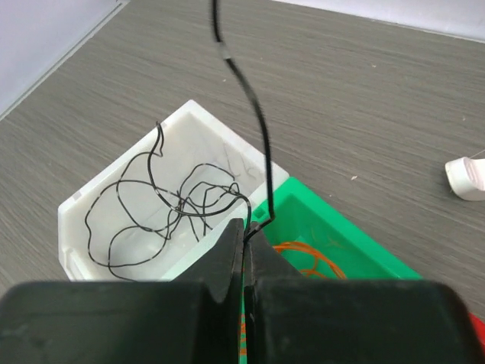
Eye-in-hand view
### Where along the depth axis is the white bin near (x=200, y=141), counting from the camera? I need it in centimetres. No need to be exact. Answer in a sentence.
It's roughly 30 cm from the lens.

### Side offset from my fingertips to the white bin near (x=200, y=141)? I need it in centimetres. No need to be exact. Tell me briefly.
4 cm left or so.

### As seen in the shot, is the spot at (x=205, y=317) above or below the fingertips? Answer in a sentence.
In the shot, the spot at (x=205, y=317) is below the fingertips.

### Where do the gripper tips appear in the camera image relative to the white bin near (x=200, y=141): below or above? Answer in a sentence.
The gripper tips appear below the white bin near (x=200, y=141) in the camera image.

